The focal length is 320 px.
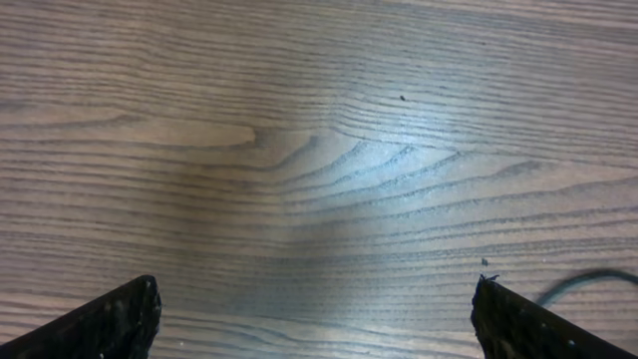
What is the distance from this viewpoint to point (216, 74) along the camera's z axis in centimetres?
20.7

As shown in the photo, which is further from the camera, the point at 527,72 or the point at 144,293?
the point at 527,72

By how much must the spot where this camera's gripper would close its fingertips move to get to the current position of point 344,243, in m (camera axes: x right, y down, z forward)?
(0.017, 0.008, 0.116)

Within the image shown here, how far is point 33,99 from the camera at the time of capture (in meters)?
0.205

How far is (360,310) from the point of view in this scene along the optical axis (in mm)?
214

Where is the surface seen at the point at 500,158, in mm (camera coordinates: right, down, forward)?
(119, -14, 211)

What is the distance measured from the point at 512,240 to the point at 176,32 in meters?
0.257

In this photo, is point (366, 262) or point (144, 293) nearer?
point (144, 293)

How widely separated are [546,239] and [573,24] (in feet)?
0.466

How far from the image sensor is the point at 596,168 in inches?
8.38

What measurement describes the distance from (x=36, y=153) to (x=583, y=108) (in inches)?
14.08

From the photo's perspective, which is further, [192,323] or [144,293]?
[192,323]

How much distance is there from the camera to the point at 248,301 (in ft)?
0.696

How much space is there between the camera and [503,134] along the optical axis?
21.1cm

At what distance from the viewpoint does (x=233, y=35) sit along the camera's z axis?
0.206 meters

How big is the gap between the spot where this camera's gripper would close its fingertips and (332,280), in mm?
122

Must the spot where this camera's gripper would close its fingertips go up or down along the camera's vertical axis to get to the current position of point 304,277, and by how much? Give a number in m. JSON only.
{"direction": "down", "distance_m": 0.030}

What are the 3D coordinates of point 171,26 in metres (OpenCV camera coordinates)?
(-0.094, -0.098, 0.205)

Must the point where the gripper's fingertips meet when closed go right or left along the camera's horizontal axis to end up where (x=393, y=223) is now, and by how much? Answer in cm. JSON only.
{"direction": "right", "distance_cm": 4.9}

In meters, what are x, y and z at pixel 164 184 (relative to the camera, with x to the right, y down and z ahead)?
(-0.100, 0.003, 0.208)

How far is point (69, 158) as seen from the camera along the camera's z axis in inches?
8.14

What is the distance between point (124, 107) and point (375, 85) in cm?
16.2

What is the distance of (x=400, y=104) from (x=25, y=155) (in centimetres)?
24.4

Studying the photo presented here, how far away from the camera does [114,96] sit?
206 millimetres
